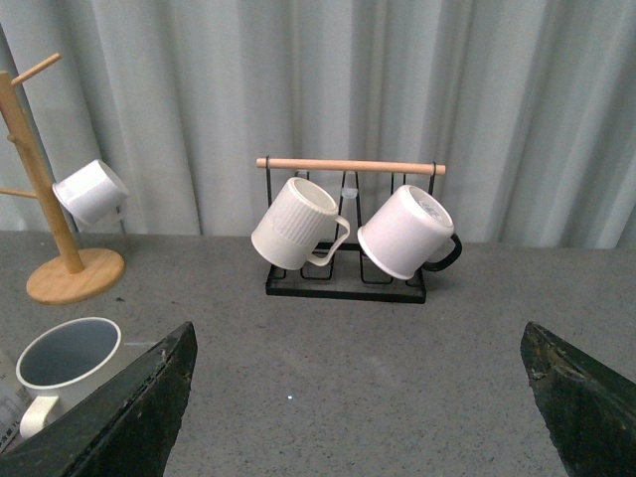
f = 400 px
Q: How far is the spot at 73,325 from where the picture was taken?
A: About 37.6 centimetres.
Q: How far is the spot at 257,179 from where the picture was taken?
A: About 58.7 centimetres.
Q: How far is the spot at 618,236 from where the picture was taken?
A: About 67.5 centimetres.
